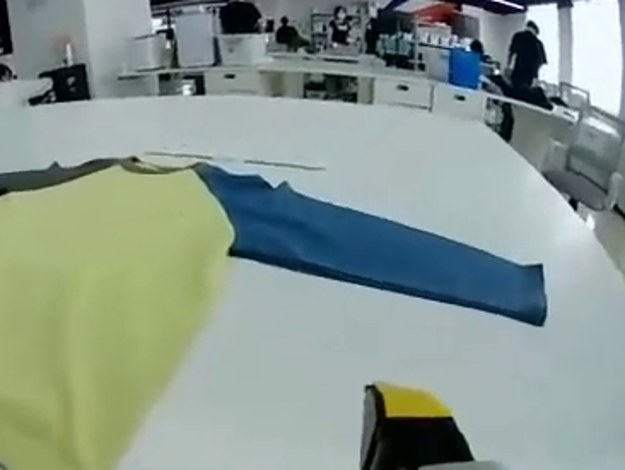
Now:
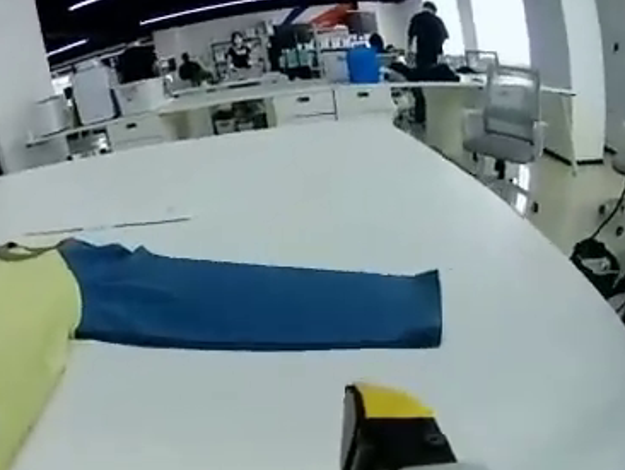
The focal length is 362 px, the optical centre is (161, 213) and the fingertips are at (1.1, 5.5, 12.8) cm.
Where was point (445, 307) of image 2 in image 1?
[548, 296]
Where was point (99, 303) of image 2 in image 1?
[251, 226]
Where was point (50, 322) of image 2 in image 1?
[194, 237]
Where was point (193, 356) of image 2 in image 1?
[347, 288]
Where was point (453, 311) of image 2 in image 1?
[553, 302]
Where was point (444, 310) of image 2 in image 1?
[547, 297]
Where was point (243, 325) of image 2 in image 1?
[391, 270]
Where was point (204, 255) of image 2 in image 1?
[344, 203]
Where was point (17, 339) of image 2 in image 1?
[159, 248]
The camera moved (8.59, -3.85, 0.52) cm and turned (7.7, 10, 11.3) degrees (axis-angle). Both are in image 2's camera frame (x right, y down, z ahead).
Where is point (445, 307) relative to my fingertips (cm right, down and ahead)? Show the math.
Match in image 1: (548, 296)
Lens distortion: too large to triangulate
Depth ≈ 20.7 cm
Right of the camera ≈ 21.9 cm
Down from the camera ≈ 7.2 cm
From the fingertips = (right, down, depth) - fingertips = (21.9, 7.2, 20.7) - (1.1, 5.5, 12.8) = (20.8, 1.7, 7.9) cm
Between the fingers? no
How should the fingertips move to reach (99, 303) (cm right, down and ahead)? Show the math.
Match in image 1: (251, 226)
Lens distortion: small
With the camera's turn undone = (251, 226) rotated by (-7.7, -10, -11.3) degrees = (193, 262)
Disparity in x = 193 - 99 = 94 px
Pixels from centre = 193 - 161 = 32 px
Depth = (focal length × move right - pixels from centre × move ahead) / disparity = (362 × 8.59 - 32 × 0.52) / 94 = (3109.58 - 16.64) / 94 = 3092.94 / 94 = 32.9 cm
Right of the camera ≈ -5.8 cm
Down from the camera ≈ 8.4 cm
From the fingertips = (right, down, depth) - fingertips = (-5.8, 8.4, 32.9) - (1.1, 5.5, 12.8) = (-6.9, 2.9, 20.1) cm
Between the fingers? no
